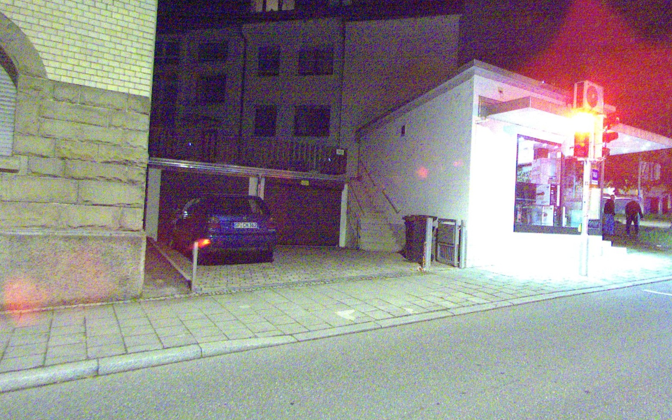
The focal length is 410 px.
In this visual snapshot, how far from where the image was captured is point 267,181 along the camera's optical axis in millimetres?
12955

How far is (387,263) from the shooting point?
872 cm

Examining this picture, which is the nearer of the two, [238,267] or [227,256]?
[238,267]

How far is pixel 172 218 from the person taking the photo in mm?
12004

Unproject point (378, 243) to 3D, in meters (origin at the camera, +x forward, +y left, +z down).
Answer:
(12.28, -1.26, 0.94)

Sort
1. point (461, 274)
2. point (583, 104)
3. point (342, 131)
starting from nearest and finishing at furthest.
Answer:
point (461, 274)
point (583, 104)
point (342, 131)

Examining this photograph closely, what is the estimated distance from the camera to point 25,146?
16.1 feet

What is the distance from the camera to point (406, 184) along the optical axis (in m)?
12.0

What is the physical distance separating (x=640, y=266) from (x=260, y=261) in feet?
28.1

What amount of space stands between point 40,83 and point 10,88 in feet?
1.24

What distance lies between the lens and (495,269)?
8.44 metres

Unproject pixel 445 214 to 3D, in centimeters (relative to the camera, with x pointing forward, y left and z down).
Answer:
(981, -258, 10)

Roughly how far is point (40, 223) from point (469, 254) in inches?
304

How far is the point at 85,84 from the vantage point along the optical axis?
17.2 ft

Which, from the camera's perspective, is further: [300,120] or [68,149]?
[300,120]

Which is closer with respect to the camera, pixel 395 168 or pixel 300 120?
pixel 395 168

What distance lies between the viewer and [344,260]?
9.03m

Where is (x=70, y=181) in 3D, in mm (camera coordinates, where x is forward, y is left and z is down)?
(5196, 3354, -344)

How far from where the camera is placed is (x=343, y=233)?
45.7 ft

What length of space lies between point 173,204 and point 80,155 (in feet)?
22.8

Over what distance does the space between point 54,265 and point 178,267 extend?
2588 millimetres

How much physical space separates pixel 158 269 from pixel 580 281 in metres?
7.66

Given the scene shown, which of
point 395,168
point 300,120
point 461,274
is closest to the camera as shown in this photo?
point 461,274
